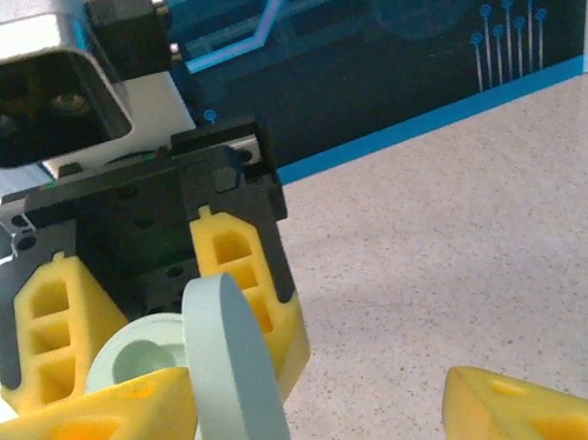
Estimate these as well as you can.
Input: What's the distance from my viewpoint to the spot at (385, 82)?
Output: ~76.4 cm.
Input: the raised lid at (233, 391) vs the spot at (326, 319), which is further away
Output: The spot at (326, 319).
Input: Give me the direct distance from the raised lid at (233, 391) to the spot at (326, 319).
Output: ~45.0 cm.
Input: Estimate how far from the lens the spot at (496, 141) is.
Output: ~66.4 cm.
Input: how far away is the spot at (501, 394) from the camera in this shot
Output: ~7.5 cm.
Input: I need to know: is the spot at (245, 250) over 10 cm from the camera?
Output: Yes.
